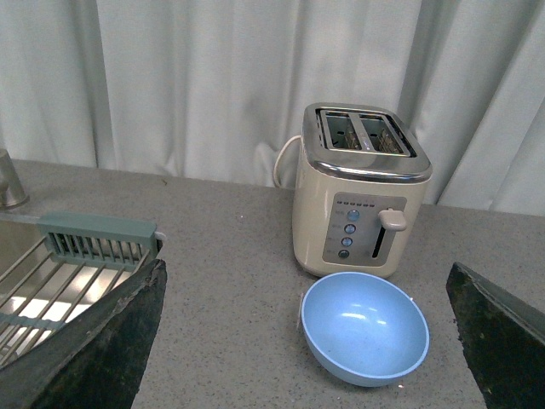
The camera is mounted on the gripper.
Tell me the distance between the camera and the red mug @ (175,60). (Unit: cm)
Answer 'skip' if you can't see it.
skip
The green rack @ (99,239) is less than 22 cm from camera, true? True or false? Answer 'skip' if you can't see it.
false
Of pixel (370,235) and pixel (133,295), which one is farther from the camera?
pixel (370,235)
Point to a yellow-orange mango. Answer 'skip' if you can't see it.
skip
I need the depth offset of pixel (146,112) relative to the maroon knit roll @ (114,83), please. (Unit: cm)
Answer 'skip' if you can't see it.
skip
